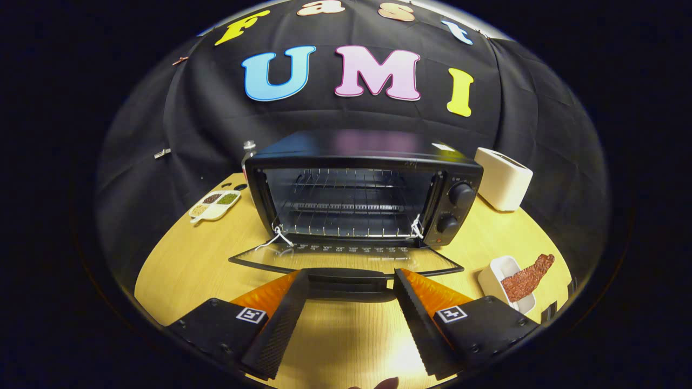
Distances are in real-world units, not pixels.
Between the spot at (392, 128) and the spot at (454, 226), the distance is 583 mm.
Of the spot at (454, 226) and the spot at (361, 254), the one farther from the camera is the spot at (361, 254).
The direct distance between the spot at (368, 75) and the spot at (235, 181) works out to 714 mm.
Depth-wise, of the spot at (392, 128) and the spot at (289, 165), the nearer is the spot at (289, 165).
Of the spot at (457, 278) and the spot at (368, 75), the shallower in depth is the spot at (457, 278).
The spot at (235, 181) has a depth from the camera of 584 mm.
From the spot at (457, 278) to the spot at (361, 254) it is 176 mm.
